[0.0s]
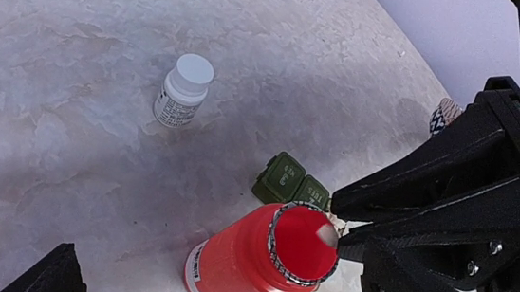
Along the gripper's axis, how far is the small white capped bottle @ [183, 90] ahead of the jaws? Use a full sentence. The fingertips would draw even with the small white capped bottle @ [183, 90] after a forward move of 155 millimetres.
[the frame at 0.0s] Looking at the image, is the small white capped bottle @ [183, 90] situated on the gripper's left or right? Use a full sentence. With respect to the fingers, the small white capped bottle @ [183, 90] is located on the left.
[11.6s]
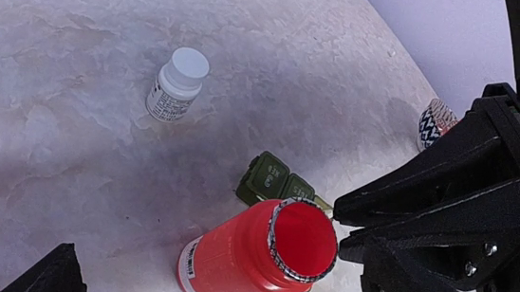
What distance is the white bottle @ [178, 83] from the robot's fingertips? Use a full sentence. Distance from the claw tips to the white bottle @ [178, 83] is estimated at 156 millimetres.
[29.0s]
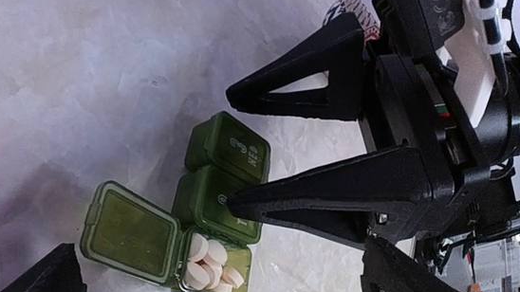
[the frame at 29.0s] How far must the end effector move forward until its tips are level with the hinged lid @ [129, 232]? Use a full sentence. The fingertips would draw even with the hinged lid @ [129, 232] after a forward move of 15 millimetres.
